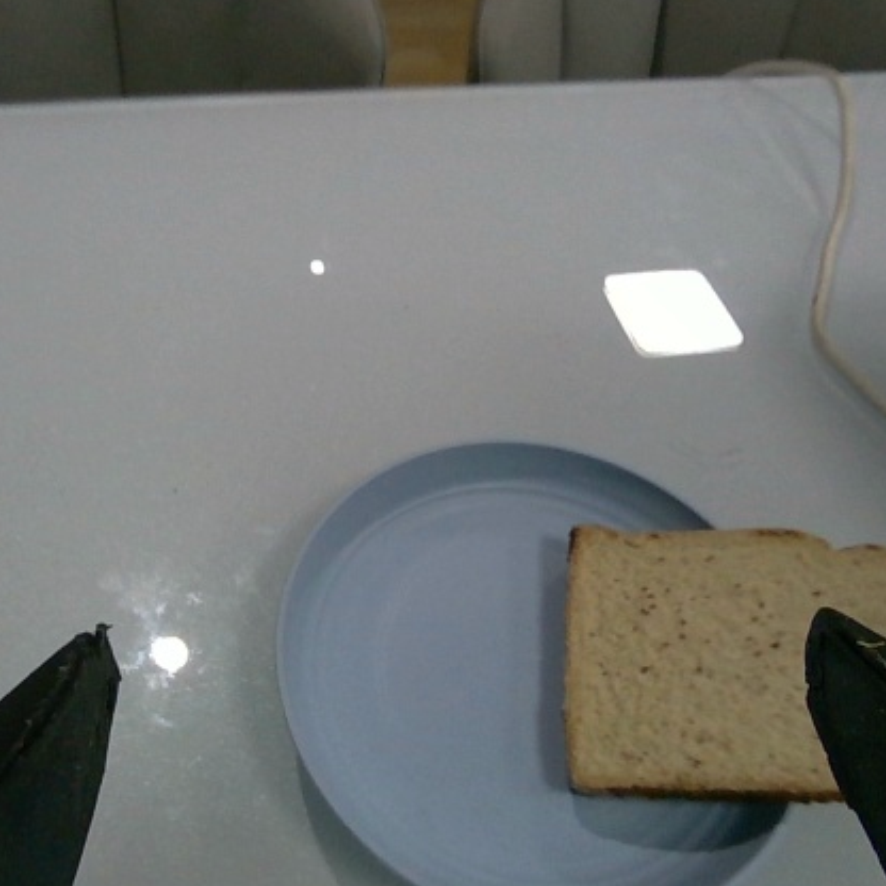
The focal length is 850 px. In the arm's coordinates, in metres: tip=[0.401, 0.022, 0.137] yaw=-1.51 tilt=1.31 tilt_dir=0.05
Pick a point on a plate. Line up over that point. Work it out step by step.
Plate: pixel (414, 663)
Where the gripper would land: below the image
Offset right in the image: about 0.029 m
Offset up in the image: about 0.118 m
Image right, in the arm's axes = (cos(yaw), sin(yaw)) = (cos(-1.51), sin(-1.51)) = (0.061, -0.998)
Image up, in the arm's axes = (-sin(yaw), cos(yaw)) = (0.998, 0.061)
Move = offset right * image right + offset up * image up = 0.029 * (0.061, -0.998) + 0.118 * (0.998, 0.061) = (0.120, -0.022) m
Target = tip + move = (0.401, 0.022) + (0.120, -0.022) = (0.521, 0.000) m
Distance to move = sqrt(0.120^2 + (-0.022)^2) = 0.122 m
Lined up before moving (within 0.02 m)? 0.122 >= 0.02, so no
